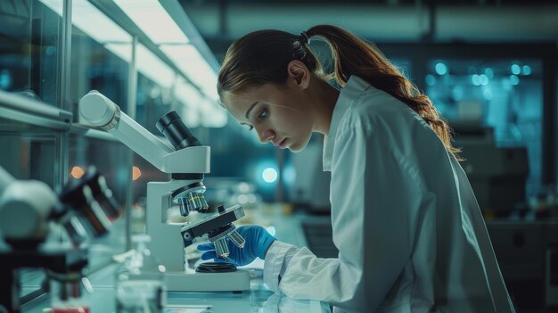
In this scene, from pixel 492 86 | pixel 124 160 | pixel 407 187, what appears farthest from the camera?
pixel 492 86

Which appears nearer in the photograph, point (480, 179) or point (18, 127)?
point (18, 127)

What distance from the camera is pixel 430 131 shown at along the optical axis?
114cm

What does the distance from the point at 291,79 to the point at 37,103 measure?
2.47 ft

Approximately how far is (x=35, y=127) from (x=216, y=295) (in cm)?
55

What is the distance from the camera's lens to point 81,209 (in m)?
0.66

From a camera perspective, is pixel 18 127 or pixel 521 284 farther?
pixel 521 284

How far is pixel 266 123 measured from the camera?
1380mm

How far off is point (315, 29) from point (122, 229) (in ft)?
4.64

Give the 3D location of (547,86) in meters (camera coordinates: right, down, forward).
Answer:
(2.25, -0.59, 4.63)

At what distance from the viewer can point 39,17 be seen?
4.23ft

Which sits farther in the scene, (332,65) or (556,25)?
(556,25)

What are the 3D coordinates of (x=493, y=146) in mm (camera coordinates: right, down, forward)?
(1470, -67, 3789)

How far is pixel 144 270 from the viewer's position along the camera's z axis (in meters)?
0.94

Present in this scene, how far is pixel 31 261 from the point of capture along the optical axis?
628mm

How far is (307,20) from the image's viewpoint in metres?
4.41

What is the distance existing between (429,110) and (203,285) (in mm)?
689

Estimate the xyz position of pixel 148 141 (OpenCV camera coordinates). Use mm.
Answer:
(-309, -36, 1308)

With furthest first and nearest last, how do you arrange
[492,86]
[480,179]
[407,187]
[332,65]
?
[492,86] > [480,179] > [332,65] > [407,187]

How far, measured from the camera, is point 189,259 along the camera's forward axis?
1.71 metres

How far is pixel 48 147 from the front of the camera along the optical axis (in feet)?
4.19

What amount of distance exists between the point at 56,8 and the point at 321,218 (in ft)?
9.02

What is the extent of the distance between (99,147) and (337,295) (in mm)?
1262
